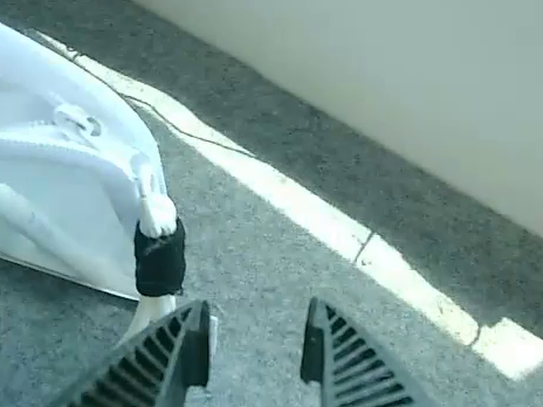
Operator: Please compute the straight-line distance between the point at (194, 105) and the point at (394, 273). [meters] Just the number.
Robot: 0.230
Operator: Please compute the straight-line distance between the point at (462, 364) and the point at (495, 226). [meters] Just the number.
Robot: 0.143
Operator: Please compute the straight-line distance between the point at (108, 0) and the point at (332, 342). [meters] Just the number.
Robot: 0.559
Operator: What depth does the camera see the point at (366, 221) at? [meters] Just the number.
Robot: 0.420
